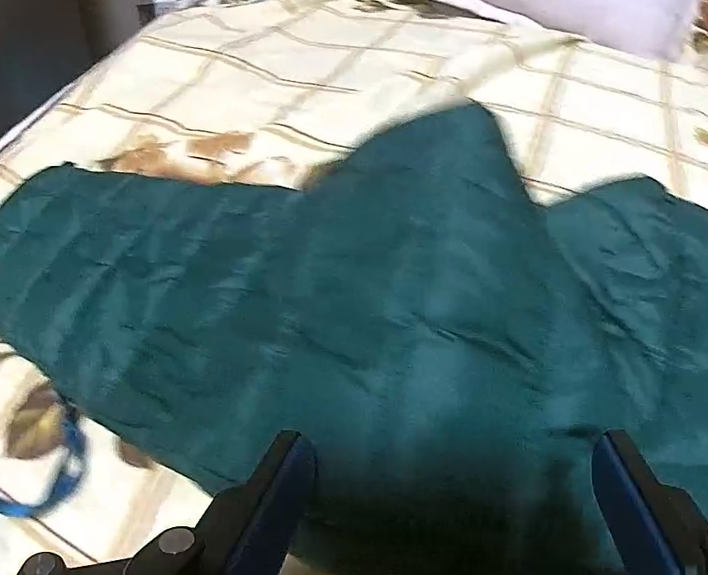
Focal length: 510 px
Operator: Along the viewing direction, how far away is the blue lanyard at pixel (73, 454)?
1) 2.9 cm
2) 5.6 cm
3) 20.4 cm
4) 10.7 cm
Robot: 3
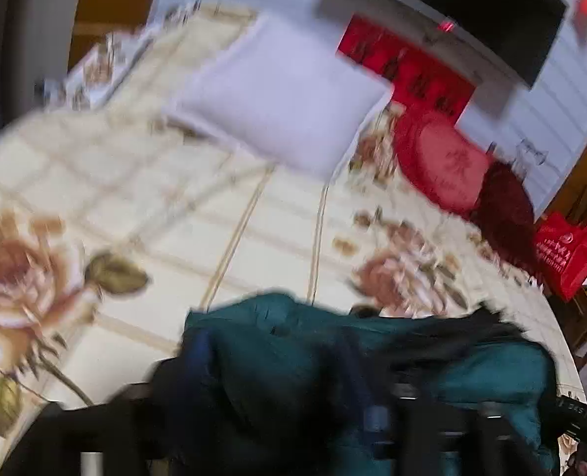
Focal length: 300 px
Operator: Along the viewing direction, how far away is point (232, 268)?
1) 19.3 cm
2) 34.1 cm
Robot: 2
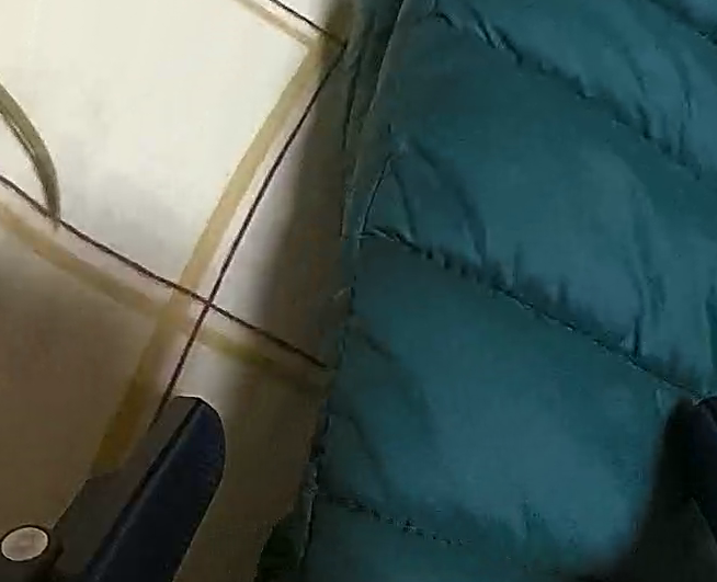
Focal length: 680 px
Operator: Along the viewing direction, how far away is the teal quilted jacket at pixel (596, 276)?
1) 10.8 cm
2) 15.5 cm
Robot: 1
